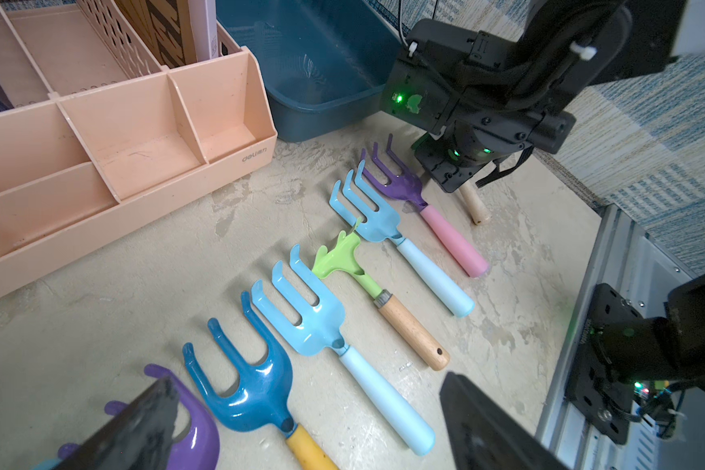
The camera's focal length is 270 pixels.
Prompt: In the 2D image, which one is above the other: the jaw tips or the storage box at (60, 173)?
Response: The storage box at (60, 173)

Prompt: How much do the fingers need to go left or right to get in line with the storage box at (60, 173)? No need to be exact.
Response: Left: 0.18 m

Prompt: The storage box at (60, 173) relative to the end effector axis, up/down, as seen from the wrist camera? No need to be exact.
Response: Up: 0.04 m

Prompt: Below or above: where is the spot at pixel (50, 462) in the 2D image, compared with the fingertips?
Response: Below

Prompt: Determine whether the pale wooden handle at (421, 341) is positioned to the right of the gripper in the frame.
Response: Yep

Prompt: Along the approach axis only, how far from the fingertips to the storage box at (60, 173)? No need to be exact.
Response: 0.13 m

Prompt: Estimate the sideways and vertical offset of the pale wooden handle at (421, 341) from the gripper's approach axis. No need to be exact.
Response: Right: 0.11 m, down: 0.12 m

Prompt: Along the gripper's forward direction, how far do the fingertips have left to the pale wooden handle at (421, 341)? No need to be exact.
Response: 0.13 m

